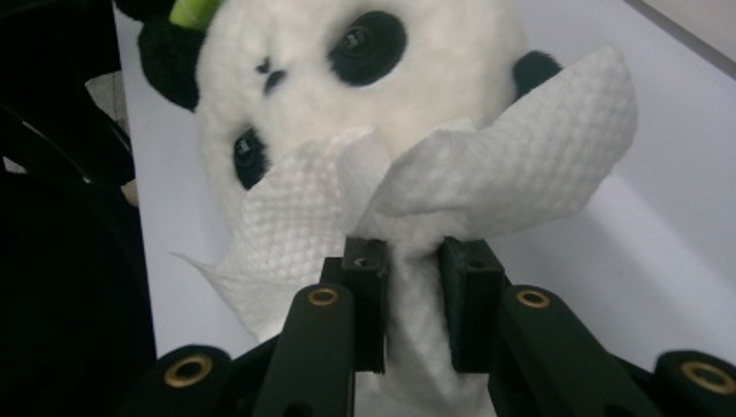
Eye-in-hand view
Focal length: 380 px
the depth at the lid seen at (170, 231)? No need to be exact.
I don't see the lid anywhere in the frame.

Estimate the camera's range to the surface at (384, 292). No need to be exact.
8 centimetres

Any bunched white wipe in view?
Yep

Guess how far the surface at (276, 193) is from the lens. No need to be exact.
10 centimetres

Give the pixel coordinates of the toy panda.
(348, 79)

